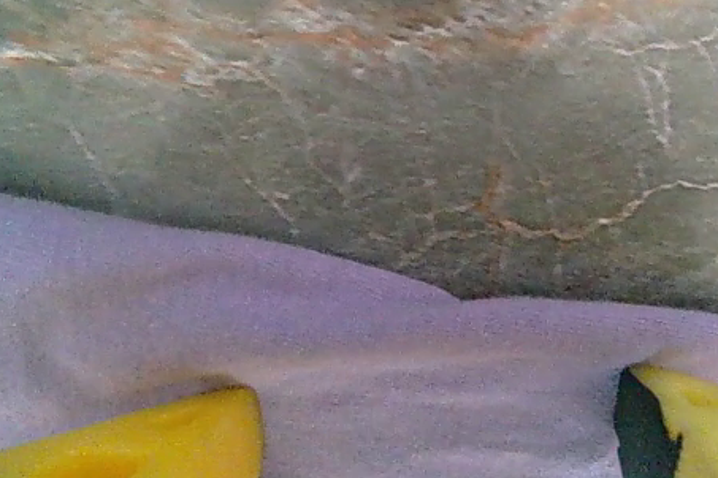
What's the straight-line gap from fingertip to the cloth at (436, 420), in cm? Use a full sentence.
Measured at the fingertips, my distance to the cloth at (436, 420) is 0.3cm.
